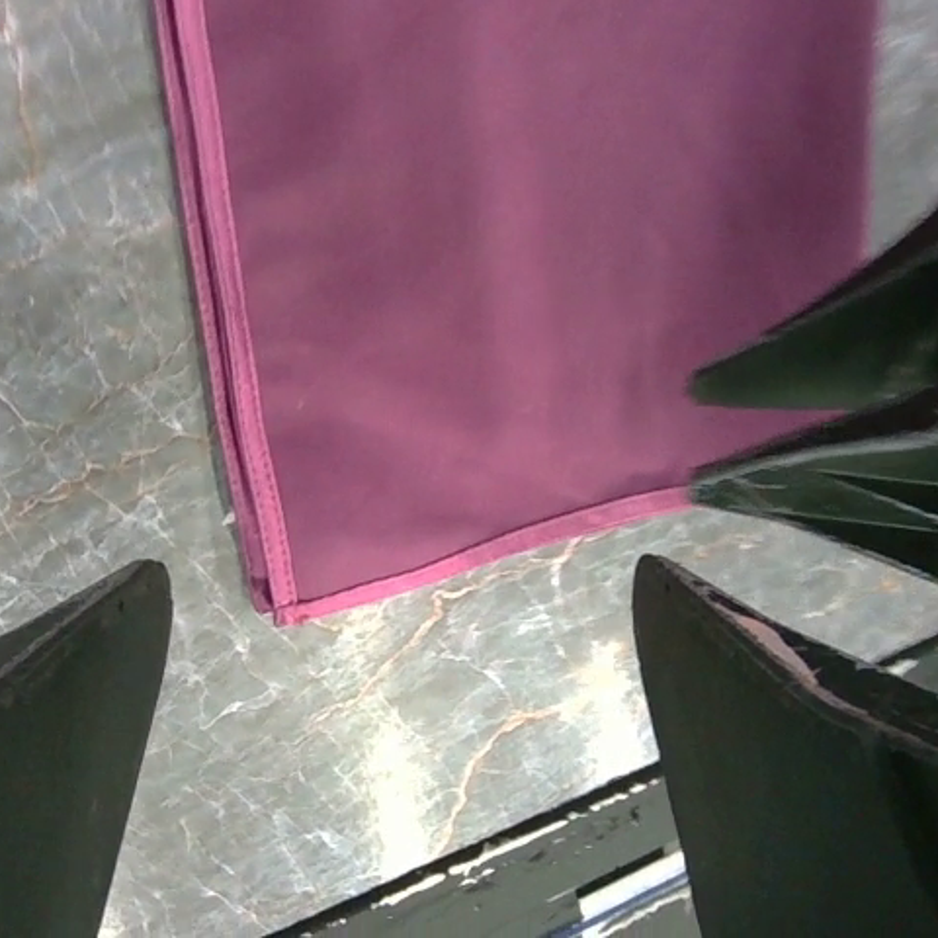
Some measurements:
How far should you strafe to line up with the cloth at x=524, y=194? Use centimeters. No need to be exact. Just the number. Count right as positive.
4
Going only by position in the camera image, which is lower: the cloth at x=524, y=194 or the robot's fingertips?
The robot's fingertips
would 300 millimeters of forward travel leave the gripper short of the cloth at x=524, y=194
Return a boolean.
False
